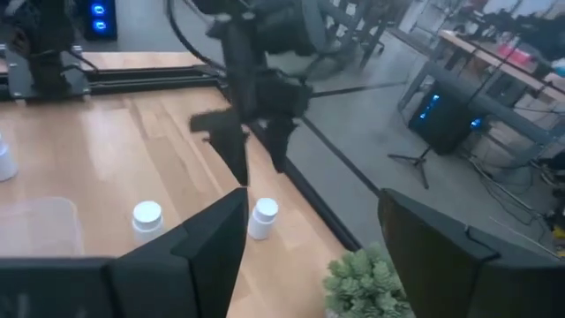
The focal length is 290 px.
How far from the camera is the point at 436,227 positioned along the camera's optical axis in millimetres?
72

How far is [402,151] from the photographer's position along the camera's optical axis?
2.64 meters

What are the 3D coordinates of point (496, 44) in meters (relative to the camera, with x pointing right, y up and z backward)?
(2.104, 1.094, -2.754)

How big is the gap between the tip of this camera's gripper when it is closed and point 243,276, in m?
0.38

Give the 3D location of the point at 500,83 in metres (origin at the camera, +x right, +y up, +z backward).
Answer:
(2.019, 0.672, -2.590)

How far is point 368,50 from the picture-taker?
157.87 inches

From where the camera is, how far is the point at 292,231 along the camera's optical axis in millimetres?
533

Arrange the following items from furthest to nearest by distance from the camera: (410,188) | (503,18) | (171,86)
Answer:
(503,18) > (410,188) > (171,86)

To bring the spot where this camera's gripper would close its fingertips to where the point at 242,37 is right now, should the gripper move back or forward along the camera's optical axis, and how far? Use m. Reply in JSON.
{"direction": "forward", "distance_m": 0.236}

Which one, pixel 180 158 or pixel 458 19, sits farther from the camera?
pixel 458 19

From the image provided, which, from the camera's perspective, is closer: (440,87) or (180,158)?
(180,158)

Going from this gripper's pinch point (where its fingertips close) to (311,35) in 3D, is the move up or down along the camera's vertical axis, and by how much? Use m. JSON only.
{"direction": "up", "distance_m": 0.159}

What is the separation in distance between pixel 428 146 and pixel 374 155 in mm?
751

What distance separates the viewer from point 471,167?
9.212 feet

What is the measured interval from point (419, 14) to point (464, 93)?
68.11 inches

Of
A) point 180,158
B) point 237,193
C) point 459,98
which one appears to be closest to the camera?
point 237,193

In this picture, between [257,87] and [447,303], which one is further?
[257,87]

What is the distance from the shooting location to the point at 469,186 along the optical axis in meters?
2.55

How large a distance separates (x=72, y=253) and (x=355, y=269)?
0.39m

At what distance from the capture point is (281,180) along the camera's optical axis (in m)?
0.62

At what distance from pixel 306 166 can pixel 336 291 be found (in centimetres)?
173.6

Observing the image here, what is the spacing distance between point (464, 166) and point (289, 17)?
3.06m

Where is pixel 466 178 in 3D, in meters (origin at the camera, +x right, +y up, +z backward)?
(1.718, -0.206, -2.622)

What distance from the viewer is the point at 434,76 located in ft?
9.37

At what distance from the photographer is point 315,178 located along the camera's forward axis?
2.02 metres

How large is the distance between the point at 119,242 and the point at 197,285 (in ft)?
1.44

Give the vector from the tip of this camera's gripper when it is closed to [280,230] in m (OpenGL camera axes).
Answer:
(-0.012, -0.117, -0.418)
